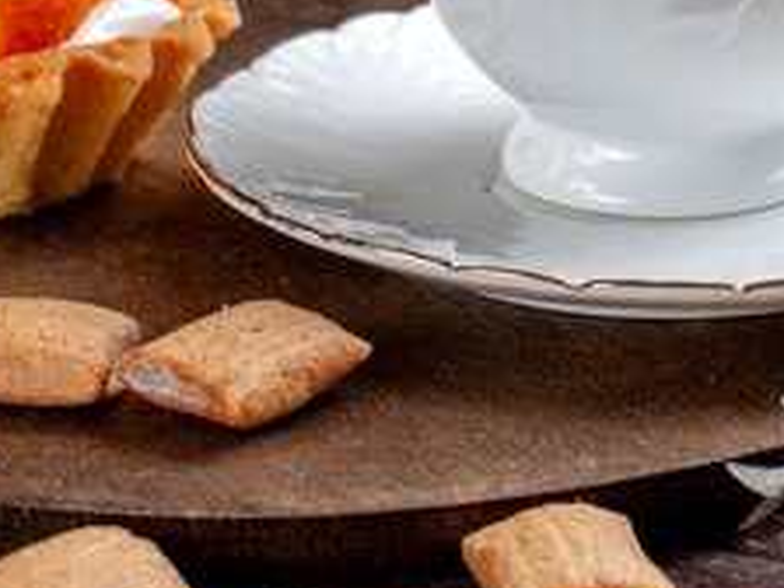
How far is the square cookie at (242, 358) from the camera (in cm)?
61.5
